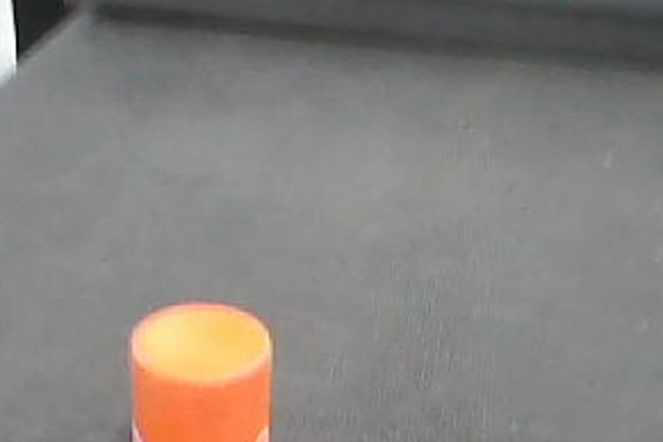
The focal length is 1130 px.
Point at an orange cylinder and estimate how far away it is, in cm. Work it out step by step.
Pixel: (197, 354)
Endpoints: (133, 435), (267, 435)
Size in pixels = 267 - 133 = 134 px
Real size ≈ 4.4 cm
Depth = focal length · real size / size in pixels = 1130 · 4.4 / 134 = 37.1 cm
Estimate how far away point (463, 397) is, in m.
0.480
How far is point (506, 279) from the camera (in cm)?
56.4
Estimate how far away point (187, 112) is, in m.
0.732
